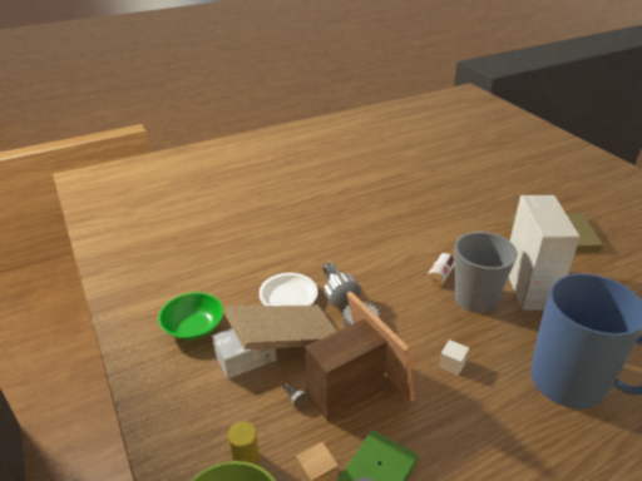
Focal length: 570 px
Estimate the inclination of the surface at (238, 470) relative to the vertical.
7 deg

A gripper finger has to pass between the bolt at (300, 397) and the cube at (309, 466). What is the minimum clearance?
2.8 inches

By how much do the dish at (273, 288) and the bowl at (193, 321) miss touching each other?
2.2 inches

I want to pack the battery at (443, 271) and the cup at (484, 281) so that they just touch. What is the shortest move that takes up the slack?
0.7 inches

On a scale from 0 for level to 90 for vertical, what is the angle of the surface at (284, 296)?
0 deg

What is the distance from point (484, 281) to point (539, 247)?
3.2 inches

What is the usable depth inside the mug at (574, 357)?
4.7 inches

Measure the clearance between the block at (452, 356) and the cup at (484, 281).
3.4 inches

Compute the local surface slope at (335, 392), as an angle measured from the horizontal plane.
90 deg

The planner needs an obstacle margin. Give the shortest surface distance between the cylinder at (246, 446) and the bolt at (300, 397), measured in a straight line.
2.5 inches

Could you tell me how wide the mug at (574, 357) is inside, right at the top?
3.7 inches

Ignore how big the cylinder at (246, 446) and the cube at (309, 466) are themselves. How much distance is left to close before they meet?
1.7 inches

